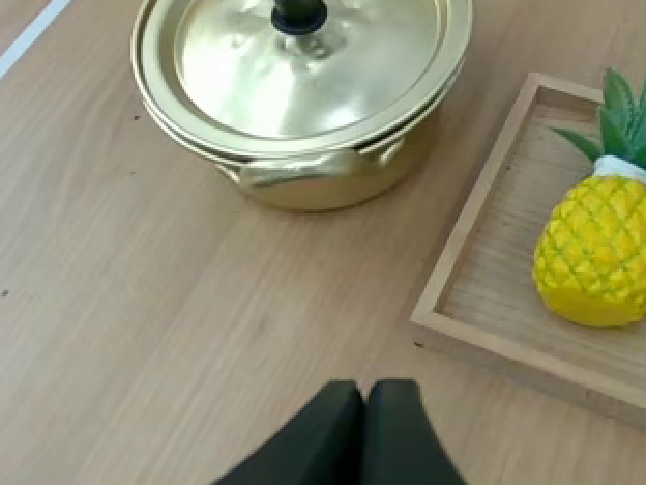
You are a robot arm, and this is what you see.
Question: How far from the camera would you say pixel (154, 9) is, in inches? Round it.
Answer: 17 inches

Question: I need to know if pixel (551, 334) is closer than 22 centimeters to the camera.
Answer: no

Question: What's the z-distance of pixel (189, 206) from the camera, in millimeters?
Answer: 450 millimeters

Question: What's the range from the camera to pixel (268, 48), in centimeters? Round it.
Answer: 39 centimeters

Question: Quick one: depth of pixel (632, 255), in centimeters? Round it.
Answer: 32 centimeters

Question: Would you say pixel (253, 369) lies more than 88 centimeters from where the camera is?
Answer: no

